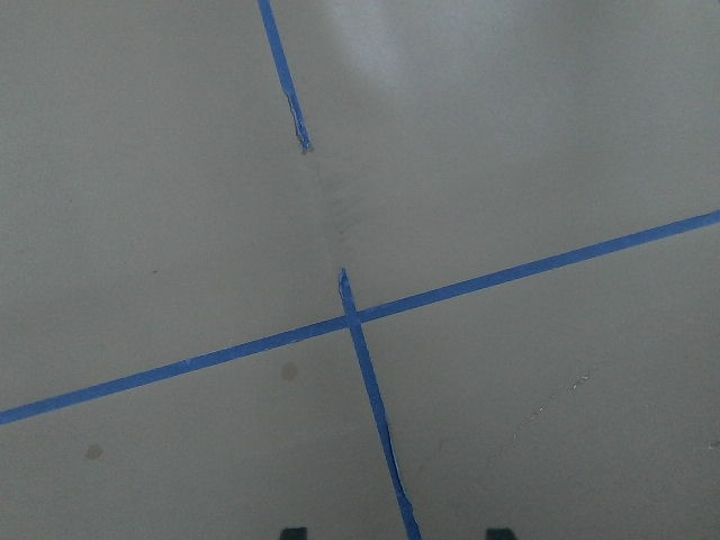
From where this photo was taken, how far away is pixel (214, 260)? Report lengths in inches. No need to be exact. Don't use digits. Seventeen inches.
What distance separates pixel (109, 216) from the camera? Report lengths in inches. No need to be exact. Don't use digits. Seventeen inches.
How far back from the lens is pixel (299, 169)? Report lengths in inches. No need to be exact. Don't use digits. Seventeen inches.
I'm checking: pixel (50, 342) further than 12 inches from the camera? Yep.
